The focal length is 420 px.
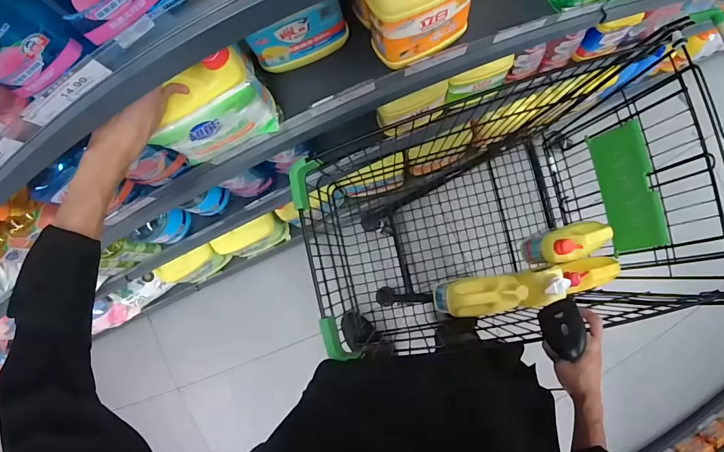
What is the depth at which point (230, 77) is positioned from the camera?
45.1cm

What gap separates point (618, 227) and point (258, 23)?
80.1 cm

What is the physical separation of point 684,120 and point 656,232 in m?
0.236

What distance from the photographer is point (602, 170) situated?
2.564 ft

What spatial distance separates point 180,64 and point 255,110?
19.2 centimetres

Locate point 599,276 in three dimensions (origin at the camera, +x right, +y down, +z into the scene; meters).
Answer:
(0.492, 0.108, 0.764)

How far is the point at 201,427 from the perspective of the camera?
4.755 feet

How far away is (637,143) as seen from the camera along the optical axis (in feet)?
2.276

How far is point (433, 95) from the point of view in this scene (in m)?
0.798

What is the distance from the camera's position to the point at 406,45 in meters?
0.538

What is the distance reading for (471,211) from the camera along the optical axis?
0.991m

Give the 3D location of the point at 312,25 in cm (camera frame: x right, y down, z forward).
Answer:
(-7.0, -27.4, 52.3)

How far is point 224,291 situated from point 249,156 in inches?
34.00

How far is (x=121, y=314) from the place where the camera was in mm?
1300

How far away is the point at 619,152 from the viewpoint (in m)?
0.730

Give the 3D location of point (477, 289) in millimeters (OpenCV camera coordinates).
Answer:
(217, 122, 764)
